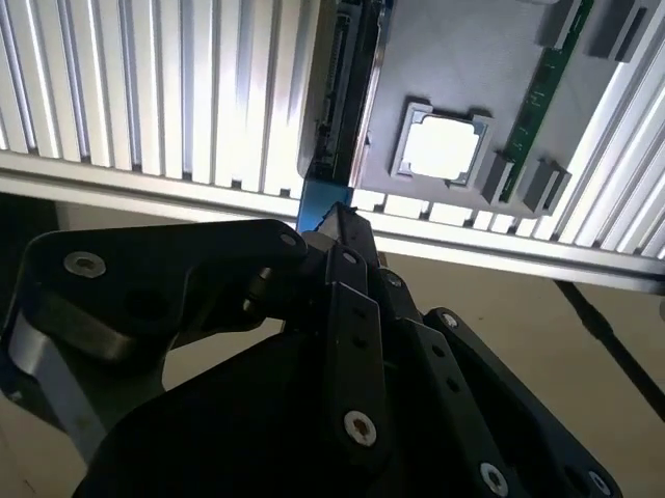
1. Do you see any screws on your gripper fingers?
Yes, there are silver screws on my black fingers.
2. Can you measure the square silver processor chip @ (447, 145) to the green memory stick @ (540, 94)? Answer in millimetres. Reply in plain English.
Approximately 69 mm.
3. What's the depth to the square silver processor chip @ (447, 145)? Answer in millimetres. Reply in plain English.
Looks like 298 mm.
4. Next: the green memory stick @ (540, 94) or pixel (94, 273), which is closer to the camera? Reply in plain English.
Pixel (94, 273), by the look of it.
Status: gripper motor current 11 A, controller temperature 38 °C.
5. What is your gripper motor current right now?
My gripper motor current is 11 A.
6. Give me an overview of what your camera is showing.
My black, jointed gripper fingers fill the lower part of the view, with silver screws at their joints. Beyond them is a ribbed metal surface holding a grey plate, on which a bright square piece and a narrow green strip sit in grey mounts. A plain beige area and a dark cable are visible below the edge of the ribbed surface.
